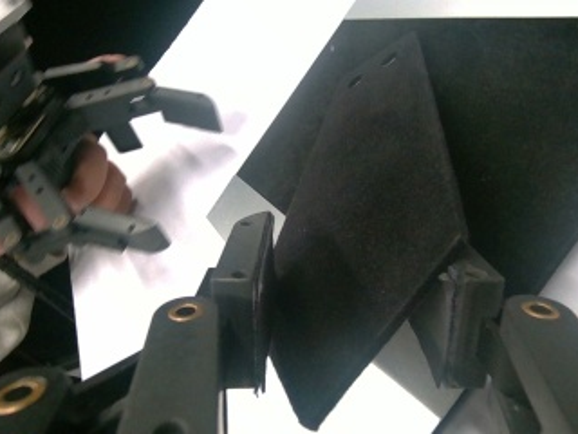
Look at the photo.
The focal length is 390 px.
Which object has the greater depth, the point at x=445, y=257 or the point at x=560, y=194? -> the point at x=560, y=194
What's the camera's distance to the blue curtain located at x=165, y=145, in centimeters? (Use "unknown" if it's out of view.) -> unknown
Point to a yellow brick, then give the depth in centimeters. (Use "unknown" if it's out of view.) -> unknown
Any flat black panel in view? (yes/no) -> yes
